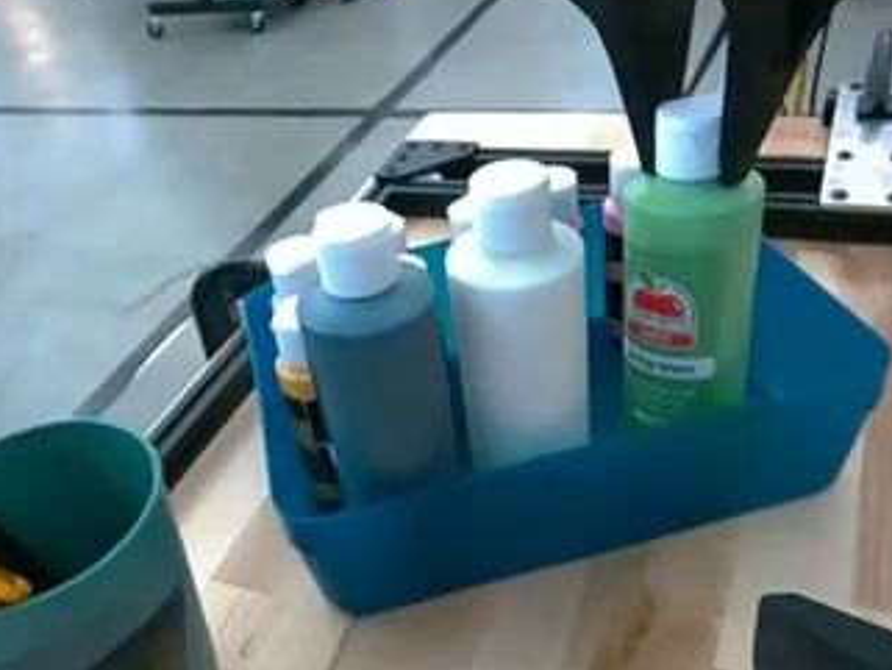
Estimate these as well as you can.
Operator: After a vertical flip of this frame, where would the green bottle at pixel column 690, row 293 appear: right or left? Return JSON.
Robot: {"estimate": "right"}
Operator: Cropping steadily from the left border, which object starts losing pixels first: the green bottle at pixel column 690, row 293 or the tall white bottle at pixel column 521, row 323? Return JSON.
Robot: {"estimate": "the tall white bottle"}
Operator: Trimming the picture from its left side, which would disappear sooner: the tall white bottle at pixel column 521, row 323 or the grey-blue bottle at pixel column 370, row 351? Return JSON.
Robot: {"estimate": "the grey-blue bottle"}
